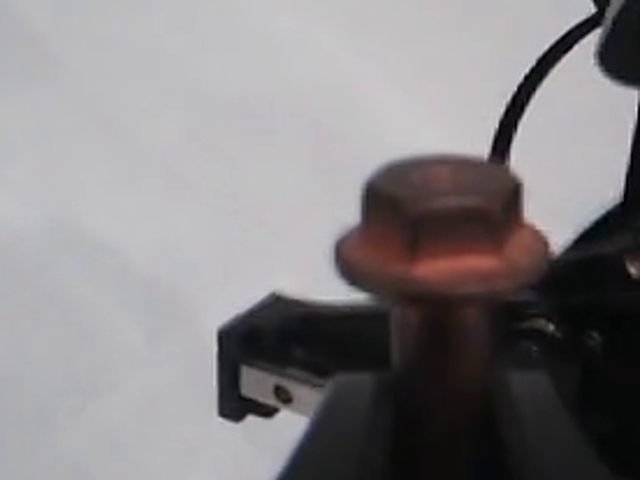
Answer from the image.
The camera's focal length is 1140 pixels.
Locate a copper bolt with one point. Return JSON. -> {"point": [444, 256]}
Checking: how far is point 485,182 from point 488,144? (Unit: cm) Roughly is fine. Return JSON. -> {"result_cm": 65}
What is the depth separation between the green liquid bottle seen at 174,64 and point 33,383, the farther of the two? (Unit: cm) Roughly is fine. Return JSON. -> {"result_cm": null}
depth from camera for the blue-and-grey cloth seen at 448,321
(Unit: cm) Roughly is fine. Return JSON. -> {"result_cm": null}
